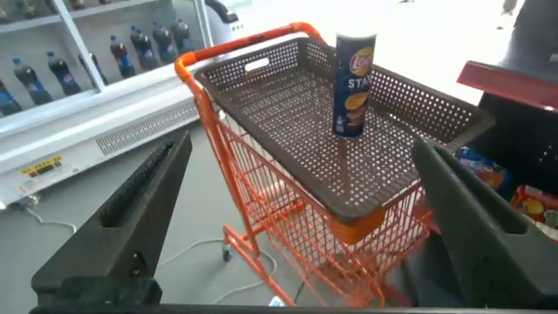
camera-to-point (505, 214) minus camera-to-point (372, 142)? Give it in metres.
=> -0.366
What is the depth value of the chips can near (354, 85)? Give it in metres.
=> 0.392
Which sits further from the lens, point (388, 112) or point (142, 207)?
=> point (388, 112)
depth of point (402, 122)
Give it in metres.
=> 0.459
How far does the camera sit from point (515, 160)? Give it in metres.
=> 0.526
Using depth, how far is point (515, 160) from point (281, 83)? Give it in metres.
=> 0.465
